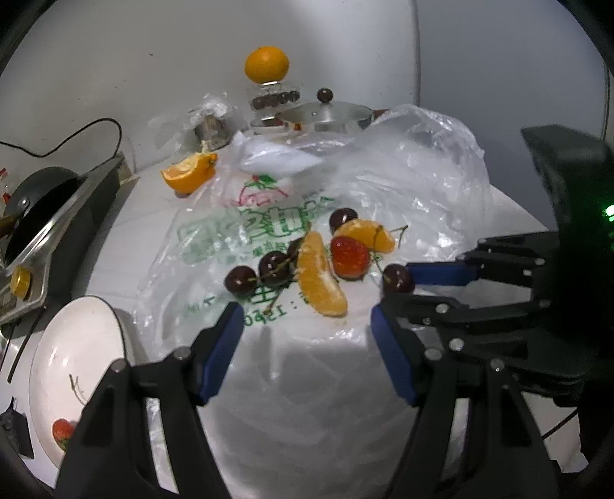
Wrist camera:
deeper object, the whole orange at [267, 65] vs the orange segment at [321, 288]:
whole orange
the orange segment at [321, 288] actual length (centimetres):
5.7
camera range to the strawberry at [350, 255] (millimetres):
172
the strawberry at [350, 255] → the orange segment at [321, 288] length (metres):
0.033
